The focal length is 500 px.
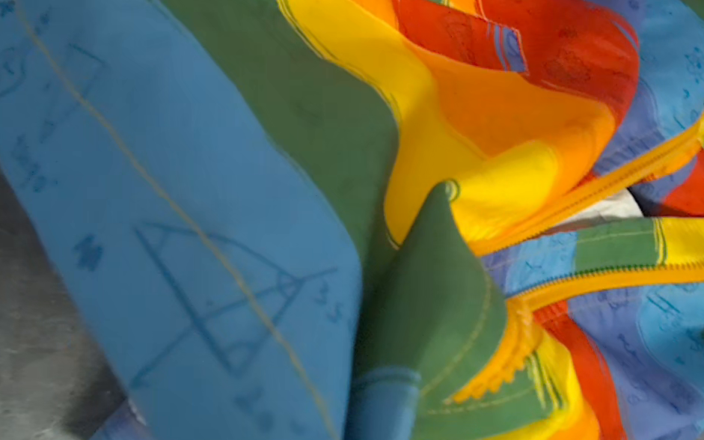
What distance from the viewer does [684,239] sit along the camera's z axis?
0.917 feet

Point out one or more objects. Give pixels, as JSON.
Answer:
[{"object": "orange zipper band", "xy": [667, 275]}]

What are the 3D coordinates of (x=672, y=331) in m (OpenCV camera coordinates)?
(0.169, 0.056, 0.279)

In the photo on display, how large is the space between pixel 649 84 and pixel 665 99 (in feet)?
0.04

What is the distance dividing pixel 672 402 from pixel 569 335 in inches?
2.72

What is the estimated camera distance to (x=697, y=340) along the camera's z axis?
0.939 feet

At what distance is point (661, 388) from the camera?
26.7 centimetres

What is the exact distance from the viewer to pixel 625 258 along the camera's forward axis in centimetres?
26.2

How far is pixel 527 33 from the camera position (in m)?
0.24

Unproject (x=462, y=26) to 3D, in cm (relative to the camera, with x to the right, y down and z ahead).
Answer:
(4.6, -7.6, 22.0)

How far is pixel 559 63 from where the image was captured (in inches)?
9.15

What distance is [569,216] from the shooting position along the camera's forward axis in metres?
0.24

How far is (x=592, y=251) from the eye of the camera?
0.833 feet

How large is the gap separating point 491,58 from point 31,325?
196 millimetres
